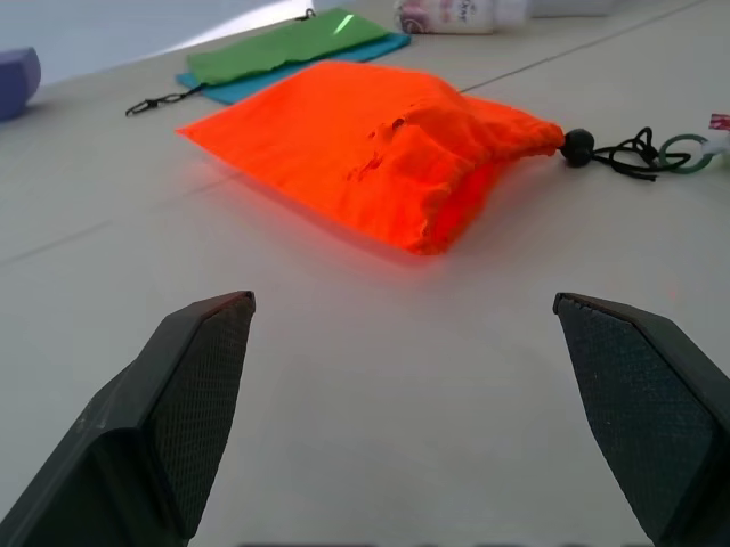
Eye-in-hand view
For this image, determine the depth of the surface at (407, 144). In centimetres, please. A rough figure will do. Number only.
19

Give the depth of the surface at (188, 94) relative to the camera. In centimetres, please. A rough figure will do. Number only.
43

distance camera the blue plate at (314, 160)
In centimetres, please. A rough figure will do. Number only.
Not in frame

